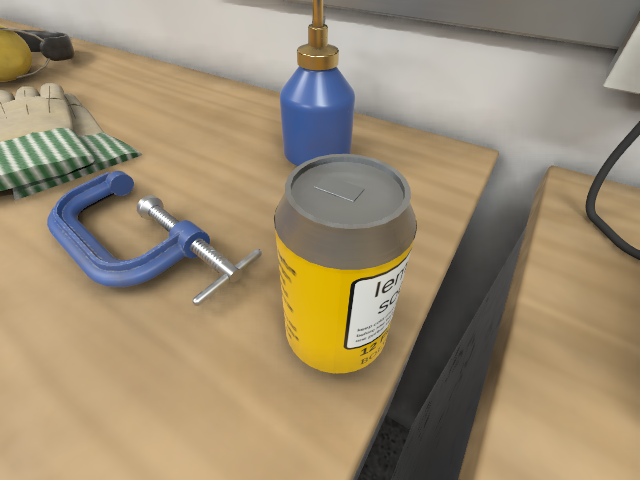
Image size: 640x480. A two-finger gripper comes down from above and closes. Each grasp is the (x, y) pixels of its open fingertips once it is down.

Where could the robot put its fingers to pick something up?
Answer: [[75, 289], [130, 253]]

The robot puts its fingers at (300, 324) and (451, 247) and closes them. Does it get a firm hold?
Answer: No

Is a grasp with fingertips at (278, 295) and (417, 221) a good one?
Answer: Yes

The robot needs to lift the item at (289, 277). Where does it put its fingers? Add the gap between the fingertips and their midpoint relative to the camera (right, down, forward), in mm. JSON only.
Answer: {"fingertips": [[255, 235], [432, 250]], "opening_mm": 87, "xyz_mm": [11, 1, 170]}

